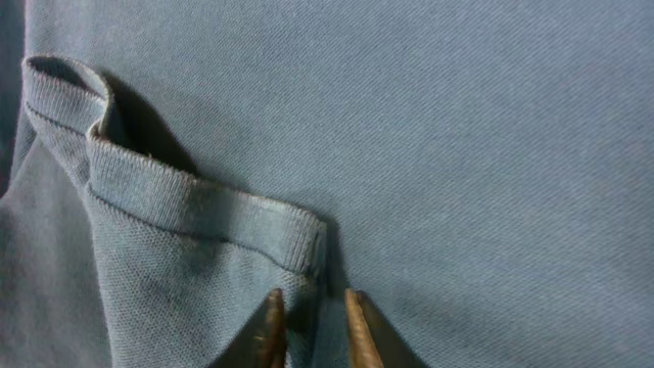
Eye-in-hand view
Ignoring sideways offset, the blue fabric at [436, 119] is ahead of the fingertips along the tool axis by 0.03 m.
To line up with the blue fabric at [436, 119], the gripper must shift right.
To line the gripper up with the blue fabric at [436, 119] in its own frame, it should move 0.04 m to the right and 0.05 m up.
